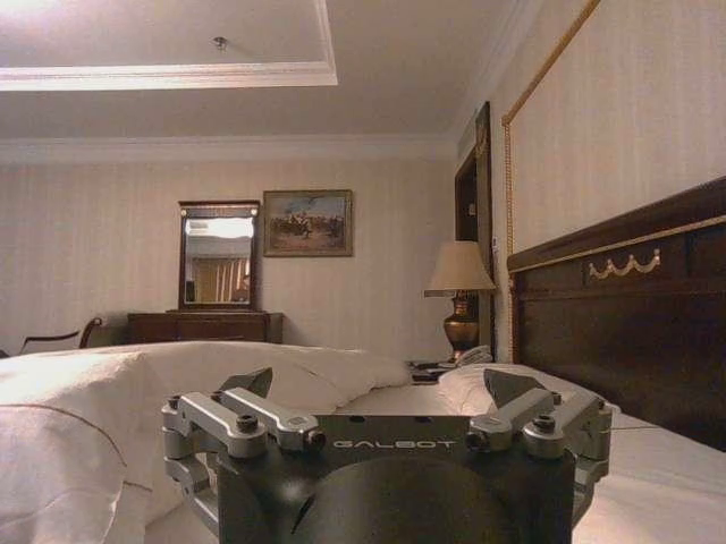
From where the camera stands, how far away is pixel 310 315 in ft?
12.650

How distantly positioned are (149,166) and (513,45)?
318.4 centimetres

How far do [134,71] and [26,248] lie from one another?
6.792ft

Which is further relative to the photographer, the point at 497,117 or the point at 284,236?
the point at 284,236

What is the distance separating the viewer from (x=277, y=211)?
12.859ft

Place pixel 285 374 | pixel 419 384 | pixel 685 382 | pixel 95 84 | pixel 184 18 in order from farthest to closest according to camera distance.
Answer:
pixel 95 84 > pixel 184 18 > pixel 419 384 > pixel 285 374 > pixel 685 382

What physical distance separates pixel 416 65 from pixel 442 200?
1.324m

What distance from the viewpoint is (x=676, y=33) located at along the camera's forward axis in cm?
104.1

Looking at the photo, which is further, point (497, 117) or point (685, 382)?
point (497, 117)

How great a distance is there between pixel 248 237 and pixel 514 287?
2515mm

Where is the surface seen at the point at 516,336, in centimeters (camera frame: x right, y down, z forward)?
(73.4, 28.2, 204.8)

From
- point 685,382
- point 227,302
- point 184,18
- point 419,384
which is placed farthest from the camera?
point 227,302

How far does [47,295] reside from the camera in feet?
12.833

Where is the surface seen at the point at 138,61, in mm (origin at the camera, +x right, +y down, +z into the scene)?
(-1458, -1424, 2927)

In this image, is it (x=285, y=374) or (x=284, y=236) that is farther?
(x=284, y=236)

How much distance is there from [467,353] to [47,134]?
3999mm

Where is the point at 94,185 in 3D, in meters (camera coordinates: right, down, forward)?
(-2.377, -0.813, 3.975)

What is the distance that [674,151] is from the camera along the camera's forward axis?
1043mm

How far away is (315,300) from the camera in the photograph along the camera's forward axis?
3863mm

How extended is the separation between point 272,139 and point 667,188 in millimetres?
3417

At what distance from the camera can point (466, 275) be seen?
246.2 centimetres

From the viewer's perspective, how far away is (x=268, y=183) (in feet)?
12.930

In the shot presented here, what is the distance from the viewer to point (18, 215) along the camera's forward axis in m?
3.967
